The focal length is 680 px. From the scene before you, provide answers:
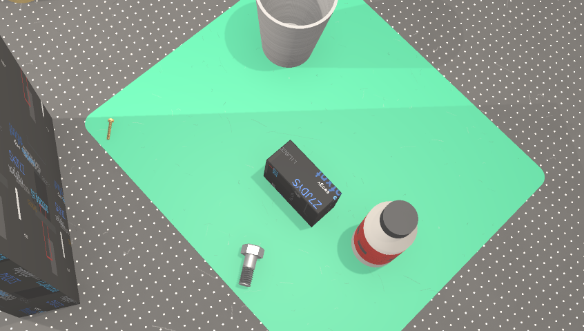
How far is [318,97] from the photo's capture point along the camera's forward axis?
710 millimetres

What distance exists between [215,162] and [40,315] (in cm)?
21.5

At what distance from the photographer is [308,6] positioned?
69.6 centimetres

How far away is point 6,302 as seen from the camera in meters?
0.535

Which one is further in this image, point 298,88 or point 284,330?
point 298,88

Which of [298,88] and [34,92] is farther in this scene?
[298,88]

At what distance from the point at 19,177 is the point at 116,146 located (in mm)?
188

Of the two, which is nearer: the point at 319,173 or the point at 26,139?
the point at 26,139

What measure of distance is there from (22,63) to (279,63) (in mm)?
262

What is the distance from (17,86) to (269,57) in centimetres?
26.2

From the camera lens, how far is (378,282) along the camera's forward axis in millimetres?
653

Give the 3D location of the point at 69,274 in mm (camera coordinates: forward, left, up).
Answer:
(598, 196, -96)

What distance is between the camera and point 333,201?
623mm

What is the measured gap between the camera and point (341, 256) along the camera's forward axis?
658 mm

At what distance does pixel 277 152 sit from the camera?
63.2 cm

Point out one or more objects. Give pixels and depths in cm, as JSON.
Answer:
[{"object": "bottle", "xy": [385, 233], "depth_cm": 57.3}, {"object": "cup", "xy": [290, 38], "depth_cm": 64.1}, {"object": "box", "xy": [301, 183], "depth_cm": 62.4}, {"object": "bolt", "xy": [250, 262], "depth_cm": 63.2}]

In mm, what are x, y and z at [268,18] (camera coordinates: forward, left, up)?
(621, 22, 135)

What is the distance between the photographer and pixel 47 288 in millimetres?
524
